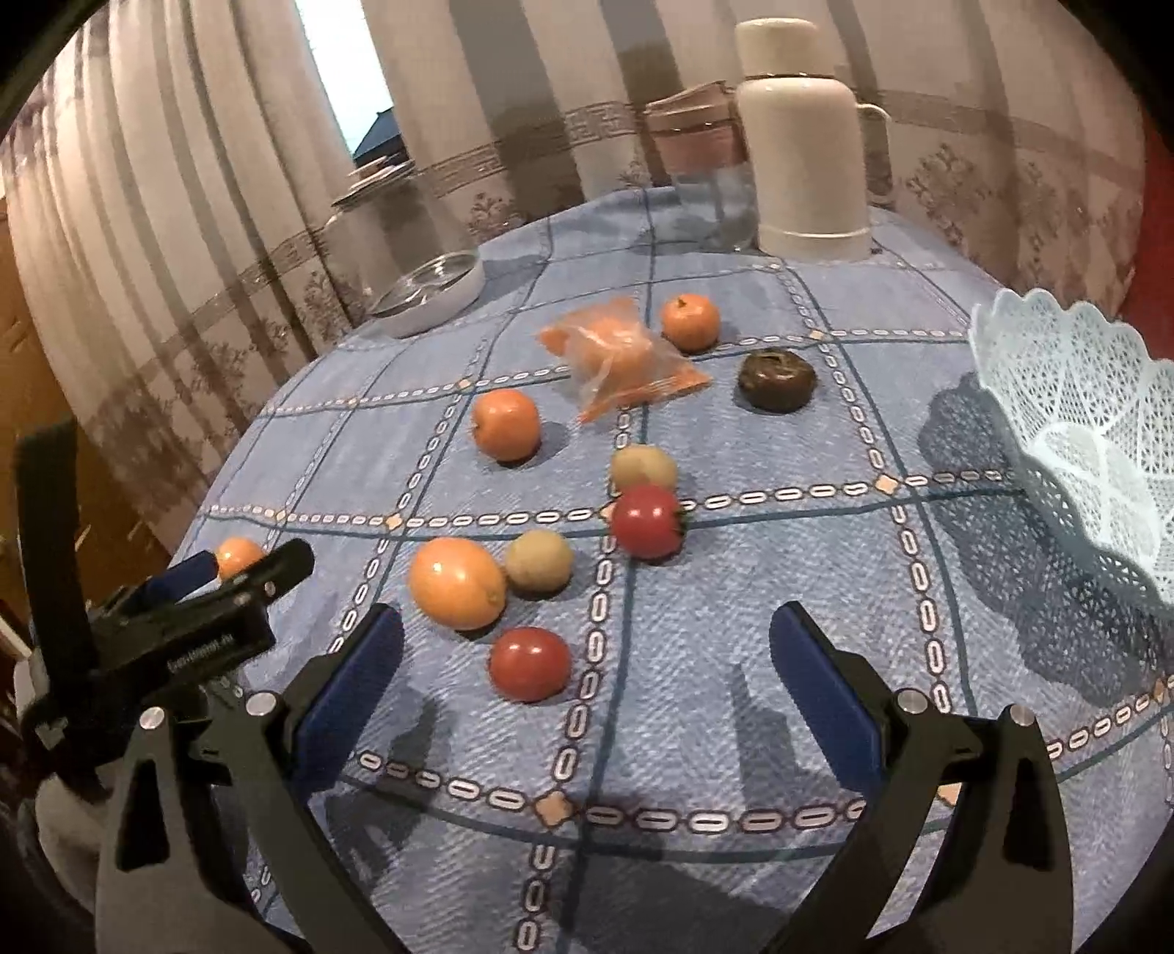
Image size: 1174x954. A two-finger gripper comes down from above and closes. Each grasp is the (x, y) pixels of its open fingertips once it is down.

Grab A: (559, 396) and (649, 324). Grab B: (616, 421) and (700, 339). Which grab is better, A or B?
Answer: A

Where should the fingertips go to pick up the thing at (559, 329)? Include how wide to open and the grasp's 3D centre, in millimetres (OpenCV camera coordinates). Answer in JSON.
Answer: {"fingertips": [[564, 392], [681, 339]], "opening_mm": 80, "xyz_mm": [26, -69, 260]}

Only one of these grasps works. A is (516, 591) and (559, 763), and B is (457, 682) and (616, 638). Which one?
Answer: B

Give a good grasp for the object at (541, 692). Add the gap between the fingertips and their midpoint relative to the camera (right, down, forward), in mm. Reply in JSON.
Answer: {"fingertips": [[533, 619], [536, 727]], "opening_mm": 44, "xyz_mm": [-16, 68, 151]}

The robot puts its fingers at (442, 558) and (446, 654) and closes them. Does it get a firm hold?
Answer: Yes

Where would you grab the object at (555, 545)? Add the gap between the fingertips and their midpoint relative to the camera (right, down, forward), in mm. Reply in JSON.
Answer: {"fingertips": [[468, 679], [472, 527]], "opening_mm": 80, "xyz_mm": [-47, 48, 182]}

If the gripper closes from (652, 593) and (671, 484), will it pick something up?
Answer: No

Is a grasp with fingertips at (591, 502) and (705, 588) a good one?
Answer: Yes

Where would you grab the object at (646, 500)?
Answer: [[565, 528], [747, 533]]

